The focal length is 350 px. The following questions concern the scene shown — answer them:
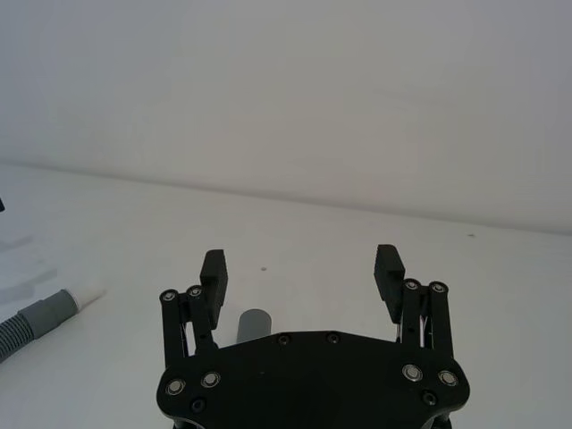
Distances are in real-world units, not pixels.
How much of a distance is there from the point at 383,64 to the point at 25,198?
0.524 m

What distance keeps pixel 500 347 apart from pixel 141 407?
0.304 metres

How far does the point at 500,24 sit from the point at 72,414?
52.3 cm

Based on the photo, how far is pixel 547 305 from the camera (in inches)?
13.87

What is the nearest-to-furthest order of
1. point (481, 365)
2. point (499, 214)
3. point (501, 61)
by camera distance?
point (481, 365) → point (501, 61) → point (499, 214)

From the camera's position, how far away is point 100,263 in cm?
40.6

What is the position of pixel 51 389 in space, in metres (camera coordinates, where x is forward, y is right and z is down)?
(0.276, -0.188, 0.139)

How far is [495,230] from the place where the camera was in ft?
1.528

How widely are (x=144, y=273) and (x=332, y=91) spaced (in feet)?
1.005

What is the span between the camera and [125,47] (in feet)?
1.469

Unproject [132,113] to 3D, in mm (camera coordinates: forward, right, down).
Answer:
(497, -221, -145)

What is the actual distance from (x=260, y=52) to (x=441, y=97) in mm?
219

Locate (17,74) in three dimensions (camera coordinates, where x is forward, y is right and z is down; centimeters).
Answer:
(49.8, -38.7, -20.0)

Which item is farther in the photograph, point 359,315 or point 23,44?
point 23,44

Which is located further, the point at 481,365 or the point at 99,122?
the point at 99,122

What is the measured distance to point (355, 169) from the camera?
1.551ft

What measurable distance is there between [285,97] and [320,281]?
0.230 metres

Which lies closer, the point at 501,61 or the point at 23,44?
the point at 501,61

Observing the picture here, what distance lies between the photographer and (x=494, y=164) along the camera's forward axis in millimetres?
428

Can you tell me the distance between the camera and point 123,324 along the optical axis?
33.0 centimetres

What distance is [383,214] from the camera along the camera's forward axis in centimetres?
49.6

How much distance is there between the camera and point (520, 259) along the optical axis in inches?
16.43

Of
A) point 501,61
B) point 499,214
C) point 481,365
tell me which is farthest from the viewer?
point 499,214
